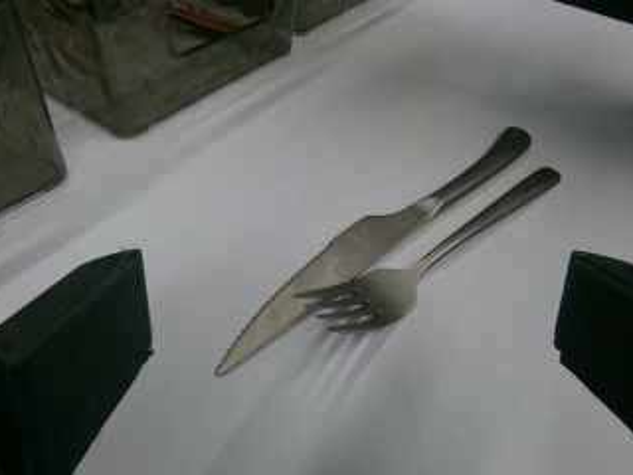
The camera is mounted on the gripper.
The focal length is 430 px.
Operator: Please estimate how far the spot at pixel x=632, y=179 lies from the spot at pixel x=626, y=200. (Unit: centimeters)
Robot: Straight line: 2.6 centimeters.
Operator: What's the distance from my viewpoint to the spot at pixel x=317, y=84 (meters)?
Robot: The camera is 0.283 meters from the spot at pixel x=317, y=84.
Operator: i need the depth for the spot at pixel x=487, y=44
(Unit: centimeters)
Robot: 36.9 centimeters.
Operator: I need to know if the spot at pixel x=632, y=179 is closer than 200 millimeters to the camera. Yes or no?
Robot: No
